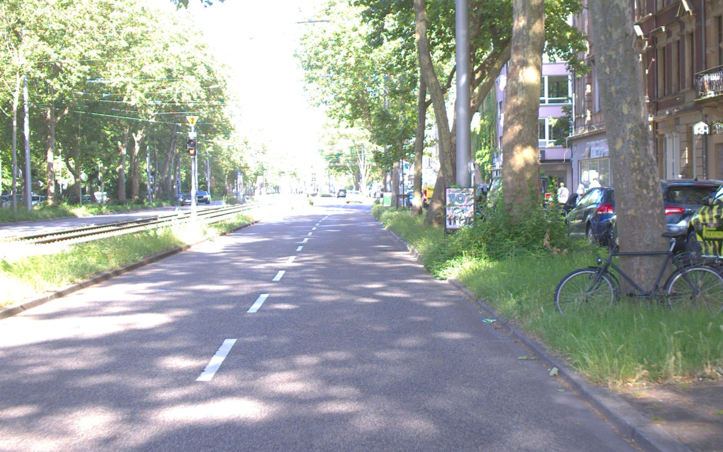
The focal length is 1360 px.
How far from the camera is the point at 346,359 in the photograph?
12.3 meters

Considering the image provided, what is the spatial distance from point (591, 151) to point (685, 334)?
209 ft

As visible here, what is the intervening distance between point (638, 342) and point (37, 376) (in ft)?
16.4

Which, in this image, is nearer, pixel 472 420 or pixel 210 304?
pixel 472 420

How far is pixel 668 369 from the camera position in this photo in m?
9.93

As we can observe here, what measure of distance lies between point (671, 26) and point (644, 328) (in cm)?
4677

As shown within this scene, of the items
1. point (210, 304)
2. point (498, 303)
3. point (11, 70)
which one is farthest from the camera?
point (11, 70)

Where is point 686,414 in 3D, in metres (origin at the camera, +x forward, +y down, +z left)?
(8.76, 1.20, -2.09)

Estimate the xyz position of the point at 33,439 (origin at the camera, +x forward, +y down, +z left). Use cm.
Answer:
(847, 132, 204)

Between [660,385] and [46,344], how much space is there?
21.3ft

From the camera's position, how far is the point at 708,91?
50220 millimetres

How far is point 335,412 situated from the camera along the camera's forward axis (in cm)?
944

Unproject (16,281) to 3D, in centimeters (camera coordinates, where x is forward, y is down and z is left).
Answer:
(1735, 71, 440)

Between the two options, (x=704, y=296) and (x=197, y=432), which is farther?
(x=704, y=296)

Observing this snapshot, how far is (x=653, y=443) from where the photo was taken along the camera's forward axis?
315 inches

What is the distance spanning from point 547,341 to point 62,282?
9165 mm

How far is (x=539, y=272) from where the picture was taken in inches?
758

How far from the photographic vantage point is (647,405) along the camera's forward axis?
9177 mm

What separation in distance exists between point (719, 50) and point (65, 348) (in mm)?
40008

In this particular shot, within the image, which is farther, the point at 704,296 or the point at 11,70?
the point at 11,70

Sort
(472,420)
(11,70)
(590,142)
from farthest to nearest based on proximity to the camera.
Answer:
(11,70)
(590,142)
(472,420)

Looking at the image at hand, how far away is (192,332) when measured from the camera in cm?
1468

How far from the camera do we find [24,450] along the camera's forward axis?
8.01 metres
